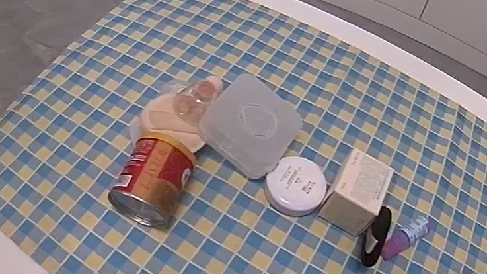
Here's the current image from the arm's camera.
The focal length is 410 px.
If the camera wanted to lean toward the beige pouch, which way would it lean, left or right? left
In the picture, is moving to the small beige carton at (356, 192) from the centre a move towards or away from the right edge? towards
